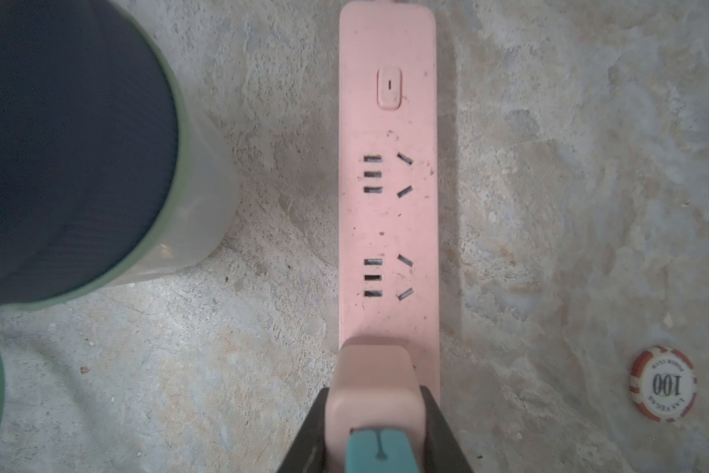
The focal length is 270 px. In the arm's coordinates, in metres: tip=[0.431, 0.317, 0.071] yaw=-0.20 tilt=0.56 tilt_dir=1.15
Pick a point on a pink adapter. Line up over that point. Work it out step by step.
Pink adapter: pixel (373, 377)
Going straight down, the gripper lands at: (372, 400)
Offset right in the image ≈ -0.003 m
Offset up in the image ≈ 0.014 m
Image right, in the arm's axes = (cos(yaw), sin(yaw)) = (cos(-0.20), sin(-0.20)) = (0.980, -0.199)
Image up, in the arm's axes = (-sin(yaw), cos(yaw)) = (0.199, 0.980)
Move = offset right × image right + offset up × image up = -0.003 × (0.980, -0.199) + 0.014 × (0.199, 0.980) = (0.000, 0.014) m
New position = tip + move = (0.431, 0.317) + (0.000, 0.014) = (0.431, 0.331) m
Length of the move = √(0.000² + 0.014²) = 0.014 m
Lined up before the move (within 0.02 m)? 0.014 < 0.02, so yes
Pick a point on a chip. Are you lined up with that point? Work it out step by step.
Chip: pixel (662, 383)
Going straight down, the gripper lands at: (372, 400)
Offset right in the image ≈ 0.178 m
Offset up in the image ≈ -0.019 m (as if seen from straight overhead; perspective puts the point's pixel above the landing spot)
Image right, in the arm's axes = (cos(yaw), sin(yaw)) = (cos(-0.20), sin(-0.20)) = (0.980, -0.199)
Image up, in the arm's axes = (-sin(yaw), cos(yaw)) = (0.199, 0.980)
Move = offset right × image right + offset up × image up = 0.178 × (0.980, -0.199) + (-0.019) × (0.199, 0.980) = (0.171, -0.054) m
New position = tip + move = (0.431, 0.317) + (0.171, -0.054) = (0.602, 0.263) m
Length of the move = √(0.171² + (-0.054)²) = 0.179 m
Lined up (within 0.02 m)? 0.179 ≥ 0.02, so no
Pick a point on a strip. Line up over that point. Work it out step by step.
Strip: pixel (387, 221)
Going straight down, the gripper lands at: (372, 400)
Offset right in the image ≈ 0.009 m
Offset up in the image ≈ 0.062 m
Image right, in the arm's axes = (cos(yaw), sin(yaw)) = (cos(-0.20), sin(-0.20)) = (0.980, -0.199)
Image up, in the arm's axes = (-sin(yaw), cos(yaw)) = (0.199, 0.980)
Move = offset right × image right + offset up × image up = 0.009 × (0.980, -0.199) + 0.062 × (0.199, 0.980) = (0.021, 0.059) m
New position = tip + move = (0.431, 0.317) + (0.021, 0.059) = (0.452, 0.376) m
Length of the move = √(0.021² + 0.059²) = 0.063 m
Lined up before the move (within 0.02 m)? 0.063 ≥ 0.02, so no
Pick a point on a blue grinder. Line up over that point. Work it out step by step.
Blue grinder: pixel (78, 147)
Going straight down, the gripper lands at: (372, 400)
Offset right in the image ≈ -0.066 m
Offset up in the image ≈ 0.065 m
Image right, in the arm's axes = (cos(yaw), sin(yaw)) = (cos(-0.20), sin(-0.20)) = (0.980, -0.199)
Image up, in the arm's axes = (-sin(yaw), cos(yaw)) = (0.199, 0.980)
Move = offset right × image right + offset up × image up = -0.066 × (0.980, -0.199) + 0.065 × (0.199, 0.980) = (-0.052, 0.077) m
New position = tip + move = (0.431, 0.317) + (-0.052, 0.077) = (0.379, 0.394) m
Length of the move = √((-0.052)² + 0.077²) = 0.093 m
Lined up before the move (within 0.02 m)? 0.093 ≥ 0.02, so no
